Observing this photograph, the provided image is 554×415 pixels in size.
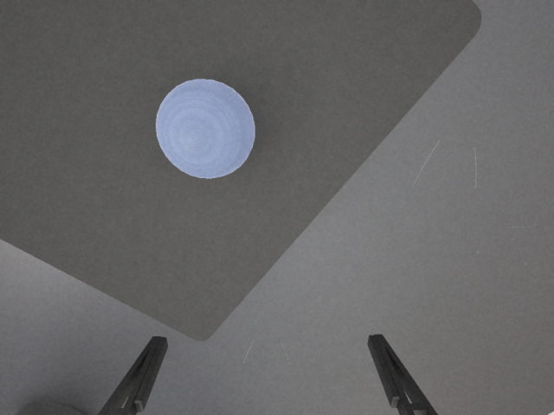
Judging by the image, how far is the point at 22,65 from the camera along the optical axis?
0.184 meters

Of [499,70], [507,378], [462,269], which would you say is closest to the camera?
[499,70]

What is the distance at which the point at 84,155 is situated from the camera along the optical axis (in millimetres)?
207

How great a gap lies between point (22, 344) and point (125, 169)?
0.730 feet

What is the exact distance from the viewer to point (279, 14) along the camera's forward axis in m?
0.173

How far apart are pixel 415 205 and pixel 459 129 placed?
0.198ft

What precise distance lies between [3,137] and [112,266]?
0.392ft

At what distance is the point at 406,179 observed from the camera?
0.699 feet

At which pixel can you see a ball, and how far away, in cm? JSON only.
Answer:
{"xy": [205, 128], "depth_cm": 14.4}

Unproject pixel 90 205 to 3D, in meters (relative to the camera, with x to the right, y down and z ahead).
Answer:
(-0.144, -0.002, 0.222)

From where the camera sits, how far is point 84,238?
0.763ft

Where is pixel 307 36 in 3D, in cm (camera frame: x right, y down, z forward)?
(1.9, -10.6, 17.7)

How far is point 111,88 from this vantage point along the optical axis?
0.621 ft

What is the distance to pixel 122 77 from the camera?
18.7cm

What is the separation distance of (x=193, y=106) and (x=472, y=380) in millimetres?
366

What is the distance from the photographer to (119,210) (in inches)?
8.78

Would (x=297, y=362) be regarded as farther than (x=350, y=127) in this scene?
Yes

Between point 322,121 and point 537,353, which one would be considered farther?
point 537,353
